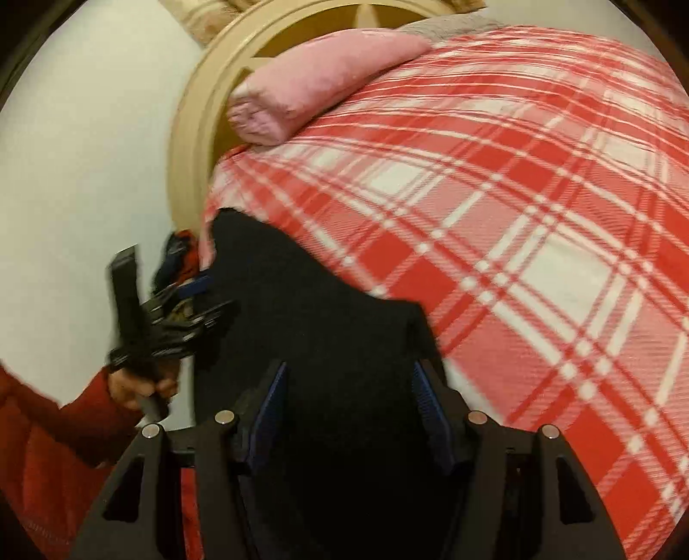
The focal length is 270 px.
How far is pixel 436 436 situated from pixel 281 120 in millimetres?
650

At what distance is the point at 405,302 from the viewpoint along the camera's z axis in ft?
0.495

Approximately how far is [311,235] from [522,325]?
193 mm

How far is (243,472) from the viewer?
61 millimetres

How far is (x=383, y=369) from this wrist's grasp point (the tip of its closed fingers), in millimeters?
20

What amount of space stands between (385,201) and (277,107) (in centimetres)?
45.4

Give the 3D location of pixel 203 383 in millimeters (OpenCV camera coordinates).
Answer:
(-143, 87, 227)

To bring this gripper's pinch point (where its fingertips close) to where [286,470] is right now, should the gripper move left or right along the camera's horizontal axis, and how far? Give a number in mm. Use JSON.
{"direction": "left", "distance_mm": 36}

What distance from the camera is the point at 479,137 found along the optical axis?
0.196 m

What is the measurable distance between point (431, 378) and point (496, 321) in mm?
51

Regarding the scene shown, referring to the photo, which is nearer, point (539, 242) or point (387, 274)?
point (539, 242)

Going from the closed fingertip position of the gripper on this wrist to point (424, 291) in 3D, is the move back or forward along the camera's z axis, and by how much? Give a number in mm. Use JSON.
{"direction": "forward", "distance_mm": 22}

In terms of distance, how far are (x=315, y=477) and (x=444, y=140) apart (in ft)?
0.968

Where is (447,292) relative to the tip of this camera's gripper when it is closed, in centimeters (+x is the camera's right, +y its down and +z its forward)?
(5.6, -3.9, 1.4)

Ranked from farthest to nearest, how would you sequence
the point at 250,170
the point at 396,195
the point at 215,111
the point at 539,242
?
the point at 215,111
the point at 250,170
the point at 396,195
the point at 539,242

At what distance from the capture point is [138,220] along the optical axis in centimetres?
80.7

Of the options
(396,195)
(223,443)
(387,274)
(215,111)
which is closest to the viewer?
(223,443)

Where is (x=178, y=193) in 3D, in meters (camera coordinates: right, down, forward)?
(-0.682, -0.417, 0.864)

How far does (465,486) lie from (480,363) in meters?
0.077

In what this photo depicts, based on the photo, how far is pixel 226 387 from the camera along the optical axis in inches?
8.03

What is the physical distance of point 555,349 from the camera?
9.6cm

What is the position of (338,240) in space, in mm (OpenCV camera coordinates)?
(-7, -46, 217)

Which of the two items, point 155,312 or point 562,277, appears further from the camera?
point 155,312

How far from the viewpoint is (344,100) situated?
532 mm

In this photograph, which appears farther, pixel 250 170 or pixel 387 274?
pixel 250 170

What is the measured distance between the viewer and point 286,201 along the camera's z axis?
0.325 metres

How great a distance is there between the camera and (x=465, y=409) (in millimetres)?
79
